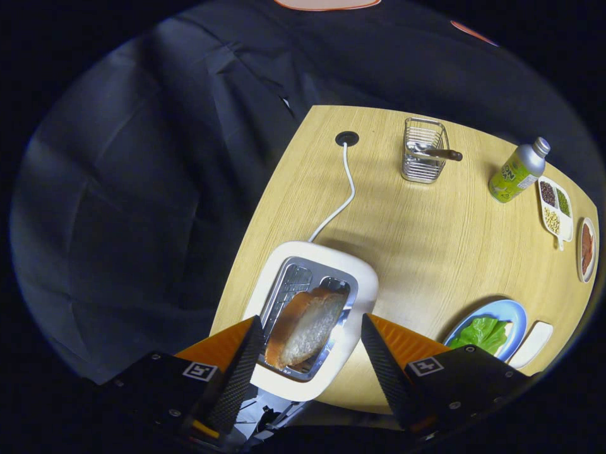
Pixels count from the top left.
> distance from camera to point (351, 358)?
~29.8 cm
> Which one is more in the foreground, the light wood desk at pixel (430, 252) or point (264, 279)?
point (264, 279)
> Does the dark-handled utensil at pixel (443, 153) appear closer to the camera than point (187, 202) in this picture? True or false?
true
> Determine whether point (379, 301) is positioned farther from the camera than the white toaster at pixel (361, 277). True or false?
true
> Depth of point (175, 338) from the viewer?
~51.6 cm
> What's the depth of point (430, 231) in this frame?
~32.8 cm
